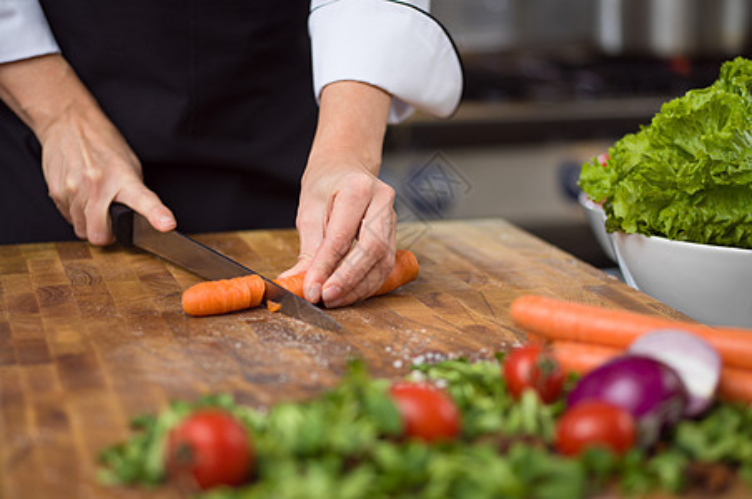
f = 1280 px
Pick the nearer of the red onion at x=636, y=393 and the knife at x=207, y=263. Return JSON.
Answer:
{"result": "red onion"}
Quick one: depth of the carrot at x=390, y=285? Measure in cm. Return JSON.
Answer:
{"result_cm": 91.6}
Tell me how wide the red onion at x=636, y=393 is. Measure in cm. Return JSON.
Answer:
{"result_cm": 5.6}
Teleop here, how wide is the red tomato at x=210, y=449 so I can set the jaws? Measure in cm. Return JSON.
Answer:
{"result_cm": 4.0}
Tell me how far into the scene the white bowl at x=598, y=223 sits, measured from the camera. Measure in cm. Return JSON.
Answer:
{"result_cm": 95.6}
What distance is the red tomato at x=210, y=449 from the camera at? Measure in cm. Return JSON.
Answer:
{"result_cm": 64.6}
